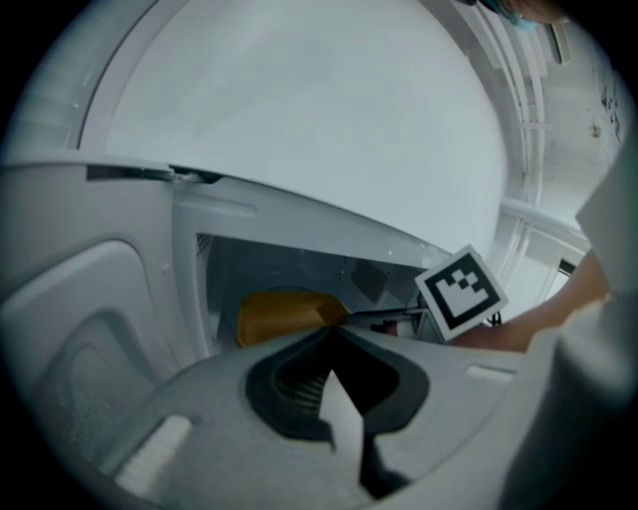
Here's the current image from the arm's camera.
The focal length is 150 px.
- Estimate the camera's range to the spot at pixel (347, 303). No need to be exact.
- 0.36 m
- Which one is deeper in the image, the spot at pixel (251, 230) or the spot at pixel (421, 254)?
- The spot at pixel (421, 254)
- Tell me the distance from the camera to the marker cube near (460, 291). No need to be exact.
- 0.10 m
